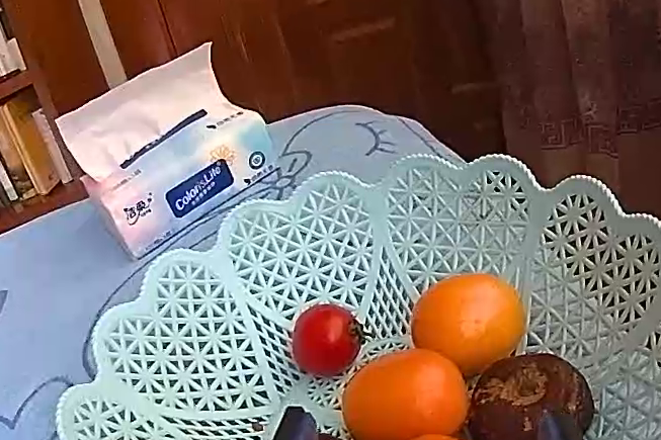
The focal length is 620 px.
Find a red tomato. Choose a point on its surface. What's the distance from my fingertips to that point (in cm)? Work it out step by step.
Where the fingertips would meet: pixel (428, 439), depth ≈ 12.9 cm
Red tomato: pixel (325, 342), depth ≈ 24.1 cm
Ahead = object depth − fingertip depth = 24.1 − 12.9 = 11.2 cm
Right of the fingertips ≈ -3.9 cm
Down from the fingertips ≈ -0.8 cm
Straight-line distance = √(ahead² + right² + down²) = √(11.2² + (-3.9)² + (-0.8)²) = 11.9 cm
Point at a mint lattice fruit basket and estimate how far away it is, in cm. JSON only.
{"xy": [195, 379], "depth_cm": 23.7}
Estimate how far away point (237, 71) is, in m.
1.22
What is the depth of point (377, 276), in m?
0.28
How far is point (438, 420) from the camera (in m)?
0.19
